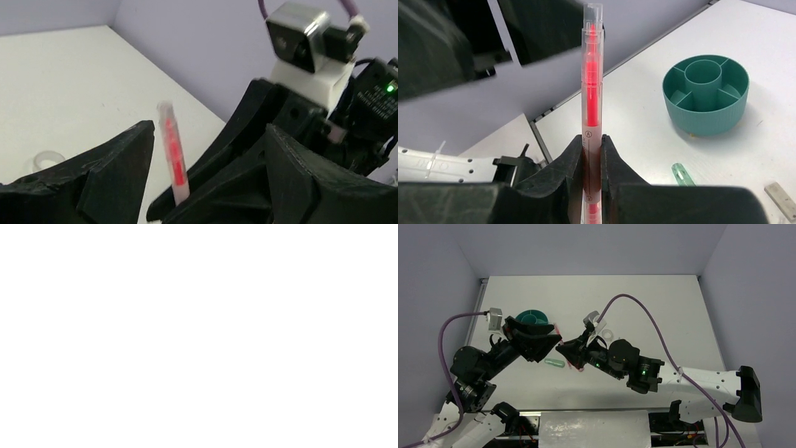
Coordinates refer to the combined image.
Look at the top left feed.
Determine how far the end effector tips are from the pen at (173, 160).
2.8 cm
